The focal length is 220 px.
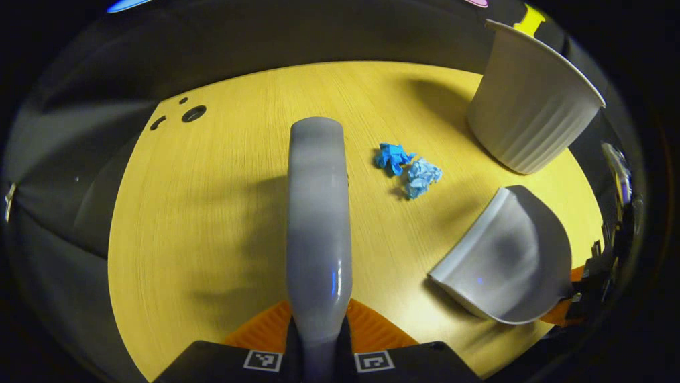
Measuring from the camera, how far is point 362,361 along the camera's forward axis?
0.192ft

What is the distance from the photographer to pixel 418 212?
0.240 meters

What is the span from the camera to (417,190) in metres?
0.235

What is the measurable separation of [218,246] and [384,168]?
0.226 meters

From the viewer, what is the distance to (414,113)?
0.332 meters

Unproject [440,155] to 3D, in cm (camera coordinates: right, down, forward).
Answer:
(14.8, -6.1, 28.8)

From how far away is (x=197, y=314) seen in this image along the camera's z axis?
0.526ft

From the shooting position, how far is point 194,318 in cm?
15.7

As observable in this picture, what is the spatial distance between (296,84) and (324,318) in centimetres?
41.9

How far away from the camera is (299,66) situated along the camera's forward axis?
0.406 meters

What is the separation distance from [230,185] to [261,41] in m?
0.341

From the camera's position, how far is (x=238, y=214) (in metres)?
0.226

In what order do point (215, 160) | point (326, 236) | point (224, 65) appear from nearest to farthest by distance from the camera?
point (326, 236) < point (215, 160) < point (224, 65)

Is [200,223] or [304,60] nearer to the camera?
[200,223]

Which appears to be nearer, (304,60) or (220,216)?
(220,216)

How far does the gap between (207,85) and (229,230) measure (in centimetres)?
41.4

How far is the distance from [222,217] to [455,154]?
1.099 ft

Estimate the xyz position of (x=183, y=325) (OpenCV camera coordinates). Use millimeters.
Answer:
(-175, 173, 149)

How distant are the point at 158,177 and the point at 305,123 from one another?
0.278 metres

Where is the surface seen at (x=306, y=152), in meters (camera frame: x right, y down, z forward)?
(-0.021, -0.028, 0.131)

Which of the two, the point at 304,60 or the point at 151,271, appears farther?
the point at 304,60

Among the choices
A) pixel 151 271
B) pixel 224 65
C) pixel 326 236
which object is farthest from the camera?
pixel 224 65

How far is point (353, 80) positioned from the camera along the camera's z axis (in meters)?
0.378
